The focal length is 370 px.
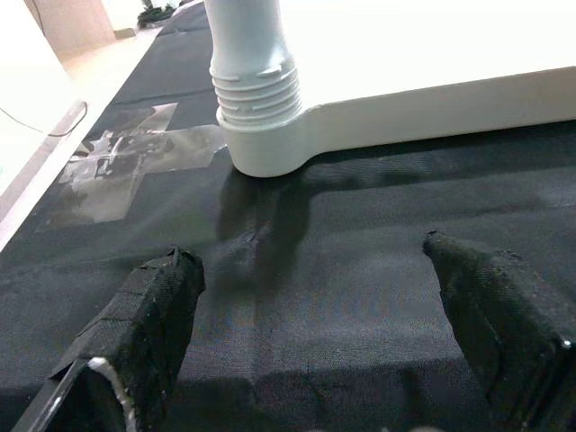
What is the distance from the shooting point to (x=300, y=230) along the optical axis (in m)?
0.19

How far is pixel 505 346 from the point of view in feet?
0.23

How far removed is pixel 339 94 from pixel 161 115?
0.575 feet

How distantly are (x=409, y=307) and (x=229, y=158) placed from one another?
15.7cm

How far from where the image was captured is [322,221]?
7.48 inches

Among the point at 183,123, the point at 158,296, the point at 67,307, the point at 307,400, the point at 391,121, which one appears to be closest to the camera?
the point at 158,296

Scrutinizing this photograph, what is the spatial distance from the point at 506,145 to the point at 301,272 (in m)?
0.14

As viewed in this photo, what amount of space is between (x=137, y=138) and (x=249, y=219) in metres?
0.15

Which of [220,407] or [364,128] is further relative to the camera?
[364,128]

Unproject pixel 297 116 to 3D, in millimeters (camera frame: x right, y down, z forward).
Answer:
(4, -52, 194)

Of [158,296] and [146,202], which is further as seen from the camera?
[146,202]

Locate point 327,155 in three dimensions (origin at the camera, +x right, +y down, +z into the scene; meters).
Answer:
(0.024, -0.038, 0.231)

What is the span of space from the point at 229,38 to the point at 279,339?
140 millimetres

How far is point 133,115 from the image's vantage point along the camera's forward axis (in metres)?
0.32

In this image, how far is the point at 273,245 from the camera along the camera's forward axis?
0.604ft

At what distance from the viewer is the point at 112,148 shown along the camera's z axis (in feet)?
0.93

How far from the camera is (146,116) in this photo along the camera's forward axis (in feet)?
1.04

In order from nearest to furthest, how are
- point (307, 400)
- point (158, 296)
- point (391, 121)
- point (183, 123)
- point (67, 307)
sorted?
point (158, 296)
point (307, 400)
point (67, 307)
point (391, 121)
point (183, 123)

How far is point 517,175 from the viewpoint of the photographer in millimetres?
189

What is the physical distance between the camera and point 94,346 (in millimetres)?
61

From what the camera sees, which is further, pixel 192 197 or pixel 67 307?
pixel 192 197

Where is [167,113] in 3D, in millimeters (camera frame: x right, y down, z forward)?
(-106, -87, 315)

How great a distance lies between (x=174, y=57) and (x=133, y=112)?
133 mm
